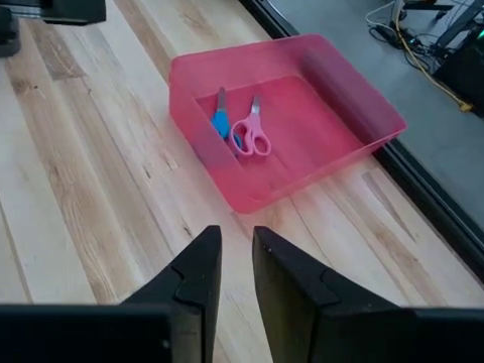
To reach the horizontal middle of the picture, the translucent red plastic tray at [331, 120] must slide left.
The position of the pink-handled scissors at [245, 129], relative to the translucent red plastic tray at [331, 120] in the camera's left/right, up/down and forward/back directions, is 0.133 m to the left, 0.024 m down and 0.064 m back.
